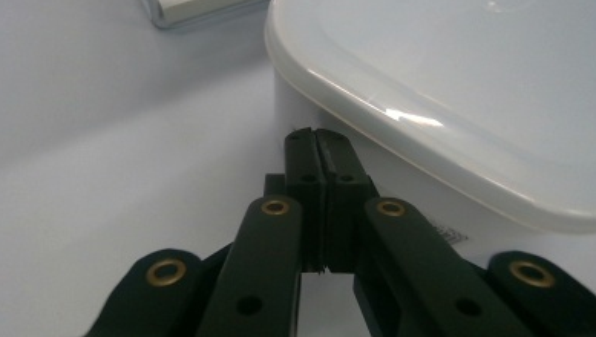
Along the camera's viewing axis, pixel (181, 17) is 166 millimetres out.
Along the camera's viewing axis, pixel (22, 307) is 111 millimetres out.
Along the camera's viewing axis, pixel (34, 101) is 146 millimetres out.
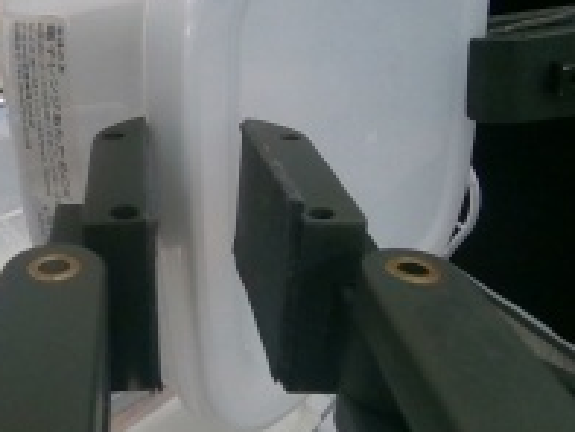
Along the camera's viewing axis, pixel (421, 54) is 185 millimetres out.
Along the camera's viewing axis, pixel (188, 202) is 119 millimetres out.
Along the camera's viewing axis, pixel (59, 141) is 155 millimetres out.
